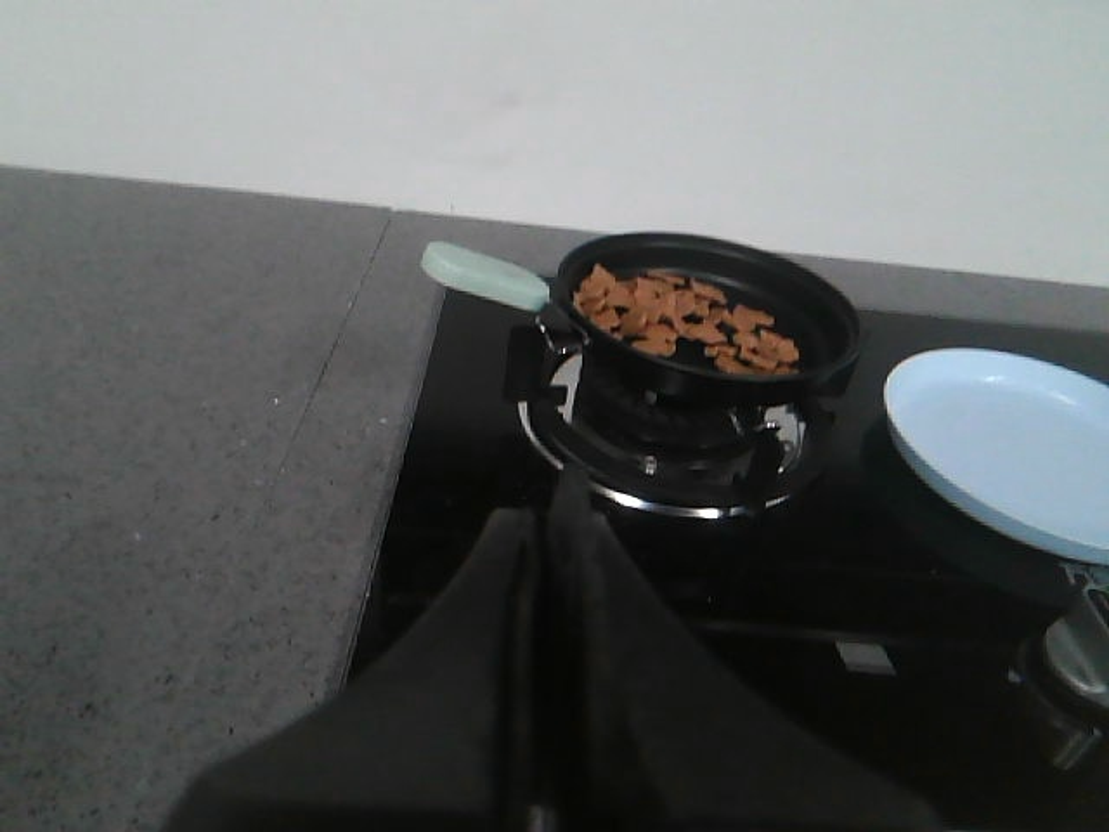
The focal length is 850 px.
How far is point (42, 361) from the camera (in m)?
0.50
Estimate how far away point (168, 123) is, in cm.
69.6
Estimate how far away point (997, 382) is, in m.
0.57
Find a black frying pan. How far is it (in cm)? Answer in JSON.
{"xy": [756, 278], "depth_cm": 52.0}
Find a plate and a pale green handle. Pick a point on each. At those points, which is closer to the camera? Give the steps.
Plate: pixel (1002, 432), depth ~ 53.1 cm
Pale green handle: pixel (456, 267), depth ~ 39.1 cm
Depths: 39.1 < 53.1
Closer to the camera: pale green handle
